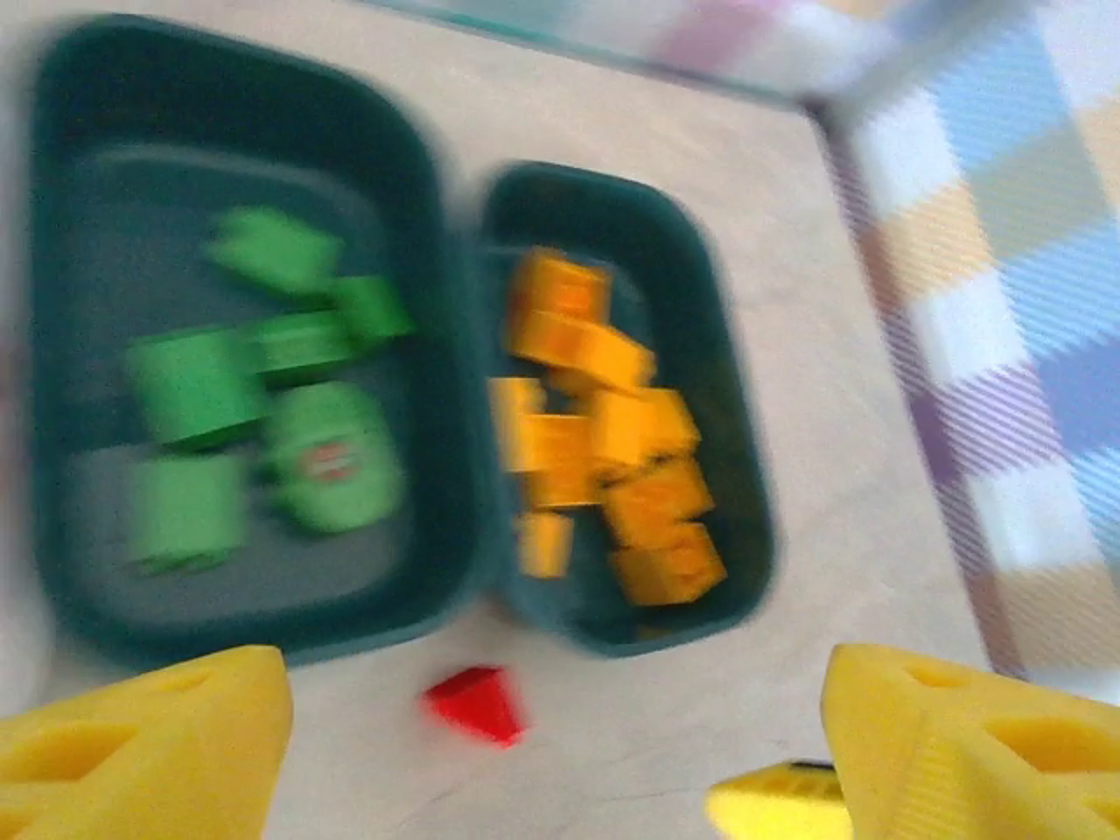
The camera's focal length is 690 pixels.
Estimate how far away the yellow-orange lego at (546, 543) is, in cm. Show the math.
Actual span ≈ 3.1 cm
Endpoints: (546, 513), (546, 576)
Span in pixels = 576 − 513 = 63 px
Depth = focal length × actual span / span in pixels = 690 × 3.1 / 63 = 34.0 cm
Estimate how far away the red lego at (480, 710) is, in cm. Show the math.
Actual span ≈ 2.9 cm
Endpoints: (449, 722), (513, 698)
Span in pixels = √((513 − 449)² + (722 − 698)²) = 68 px
Depth = focal length × actual span / span in pixels = 690 × 2.9 / 68 = 29.4 cm
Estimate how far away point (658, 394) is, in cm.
40.4
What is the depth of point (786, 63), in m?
0.606
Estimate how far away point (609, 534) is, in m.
0.388
